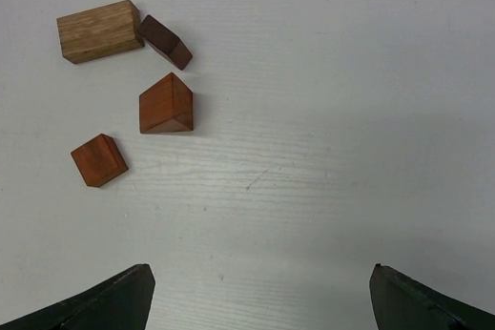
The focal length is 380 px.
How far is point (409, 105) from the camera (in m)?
0.256
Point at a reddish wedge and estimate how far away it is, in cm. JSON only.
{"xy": [166, 103], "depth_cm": 24.6}
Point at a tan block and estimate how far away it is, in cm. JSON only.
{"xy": [98, 31], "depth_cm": 26.9}
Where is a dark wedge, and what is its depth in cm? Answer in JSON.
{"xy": [165, 41], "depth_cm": 24.8}
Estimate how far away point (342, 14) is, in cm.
26.1
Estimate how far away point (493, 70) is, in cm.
24.8
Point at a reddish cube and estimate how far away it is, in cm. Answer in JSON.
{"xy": [99, 159], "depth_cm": 27.1}
